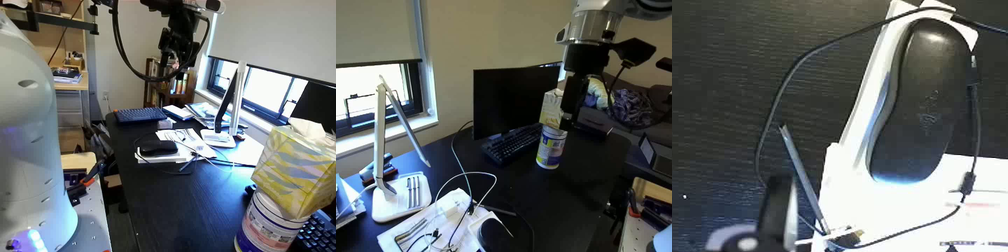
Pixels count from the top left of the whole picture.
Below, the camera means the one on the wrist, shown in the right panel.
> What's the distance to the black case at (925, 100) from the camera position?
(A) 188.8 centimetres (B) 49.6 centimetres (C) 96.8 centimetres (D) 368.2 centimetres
(B) 49.6 centimetres
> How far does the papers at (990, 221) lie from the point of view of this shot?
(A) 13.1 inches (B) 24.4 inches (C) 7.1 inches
(B) 24.4 inches
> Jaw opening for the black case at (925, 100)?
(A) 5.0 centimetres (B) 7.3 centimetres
(B) 7.3 centimetres
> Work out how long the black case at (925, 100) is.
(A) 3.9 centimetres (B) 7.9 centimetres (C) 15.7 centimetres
(C) 15.7 centimetres
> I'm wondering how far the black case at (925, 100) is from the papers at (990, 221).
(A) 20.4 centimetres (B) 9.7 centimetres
(A) 20.4 centimetres
